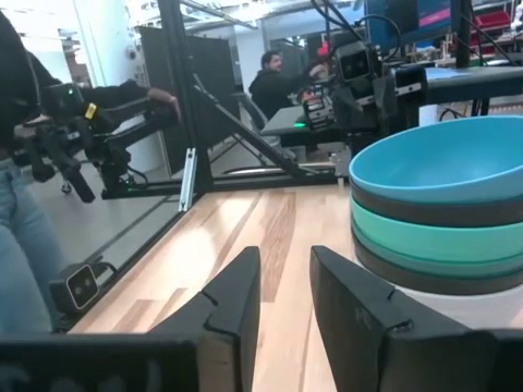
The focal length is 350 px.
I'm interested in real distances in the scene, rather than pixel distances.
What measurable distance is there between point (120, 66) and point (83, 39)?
48.4 centimetres

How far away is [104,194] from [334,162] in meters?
0.574

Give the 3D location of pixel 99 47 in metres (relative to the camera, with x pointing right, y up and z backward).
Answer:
(-1.802, 1.653, -3.869)

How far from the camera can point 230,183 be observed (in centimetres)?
81.0

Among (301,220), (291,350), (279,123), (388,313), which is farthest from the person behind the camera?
(279,123)

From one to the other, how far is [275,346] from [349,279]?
0.283 meters

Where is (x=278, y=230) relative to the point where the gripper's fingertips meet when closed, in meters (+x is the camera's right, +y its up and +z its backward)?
(0.020, -0.036, -0.468)

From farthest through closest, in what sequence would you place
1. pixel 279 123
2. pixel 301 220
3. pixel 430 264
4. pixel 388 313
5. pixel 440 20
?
pixel 279 123
pixel 440 20
pixel 301 220
pixel 430 264
pixel 388 313

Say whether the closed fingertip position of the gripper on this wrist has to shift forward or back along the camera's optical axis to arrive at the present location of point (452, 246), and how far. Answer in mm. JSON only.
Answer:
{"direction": "forward", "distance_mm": 136}

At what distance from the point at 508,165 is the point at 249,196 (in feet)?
1.664

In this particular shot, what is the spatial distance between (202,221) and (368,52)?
39.8 centimetres

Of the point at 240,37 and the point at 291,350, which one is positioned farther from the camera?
the point at 240,37

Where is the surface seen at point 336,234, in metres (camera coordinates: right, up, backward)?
(0.112, -0.058, -0.538)

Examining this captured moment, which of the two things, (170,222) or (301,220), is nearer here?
(301,220)

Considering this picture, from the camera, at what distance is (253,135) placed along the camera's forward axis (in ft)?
2.479

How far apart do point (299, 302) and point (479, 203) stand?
0.726ft

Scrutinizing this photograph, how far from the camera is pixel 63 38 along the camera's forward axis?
401.6 centimetres

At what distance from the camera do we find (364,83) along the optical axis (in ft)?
1.816

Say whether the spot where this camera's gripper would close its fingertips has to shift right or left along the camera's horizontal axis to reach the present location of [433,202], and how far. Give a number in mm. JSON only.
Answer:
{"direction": "right", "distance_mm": 108}

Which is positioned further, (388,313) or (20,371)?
(388,313)

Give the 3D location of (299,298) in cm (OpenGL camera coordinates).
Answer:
(4.2, -11.6, -40.4)

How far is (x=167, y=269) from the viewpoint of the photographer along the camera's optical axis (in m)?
0.504

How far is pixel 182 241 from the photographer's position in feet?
1.920

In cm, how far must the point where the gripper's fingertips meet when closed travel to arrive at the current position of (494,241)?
19.8

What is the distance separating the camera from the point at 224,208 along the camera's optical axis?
0.704 m

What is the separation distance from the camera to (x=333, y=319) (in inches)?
3.41

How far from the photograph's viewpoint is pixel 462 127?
1.108 ft
